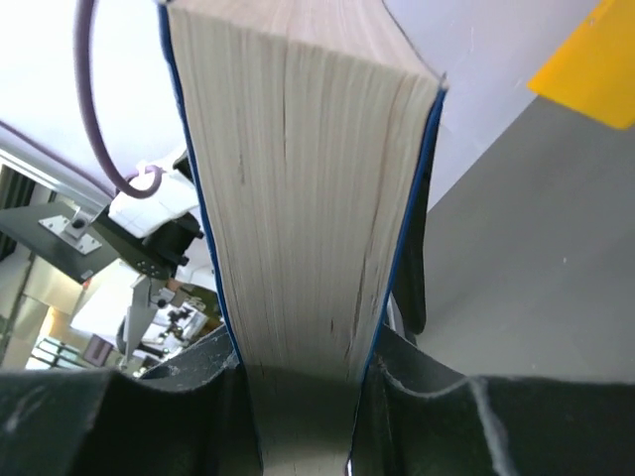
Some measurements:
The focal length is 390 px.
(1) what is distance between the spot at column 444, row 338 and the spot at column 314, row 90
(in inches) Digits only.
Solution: 2.6
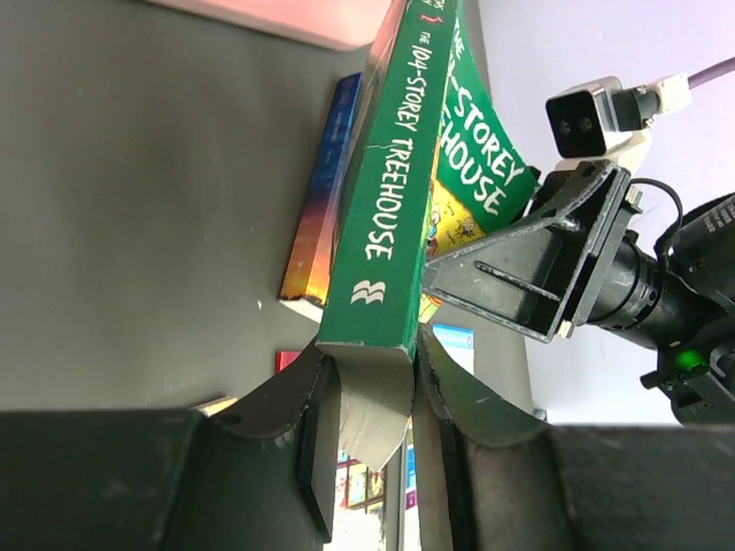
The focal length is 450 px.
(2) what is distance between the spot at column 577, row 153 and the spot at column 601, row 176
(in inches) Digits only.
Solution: 2.5
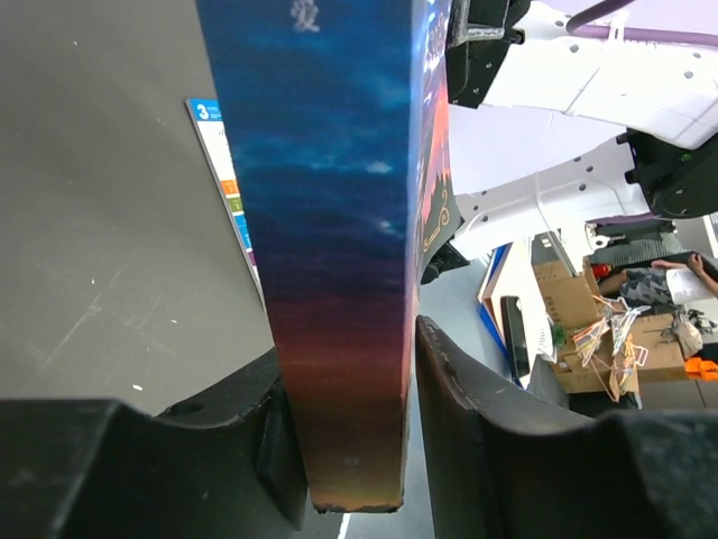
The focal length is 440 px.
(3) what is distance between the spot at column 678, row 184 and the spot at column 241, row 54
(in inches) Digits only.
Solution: 16.3
